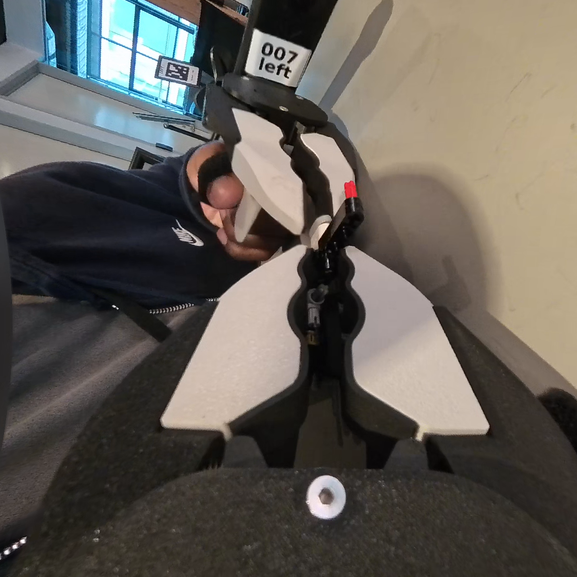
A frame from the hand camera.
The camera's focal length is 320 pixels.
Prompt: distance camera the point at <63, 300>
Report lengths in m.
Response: 0.290 metres.

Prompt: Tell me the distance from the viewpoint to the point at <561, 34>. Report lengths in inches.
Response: 3.6 inches.

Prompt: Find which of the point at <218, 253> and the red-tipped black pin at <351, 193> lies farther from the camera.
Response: The point at <218, 253>.

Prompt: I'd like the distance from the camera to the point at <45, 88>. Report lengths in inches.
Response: 134.1 inches.

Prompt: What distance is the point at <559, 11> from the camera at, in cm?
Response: 9.2 centimetres.

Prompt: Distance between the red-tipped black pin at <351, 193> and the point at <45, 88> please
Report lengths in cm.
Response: 449.8 centimetres.

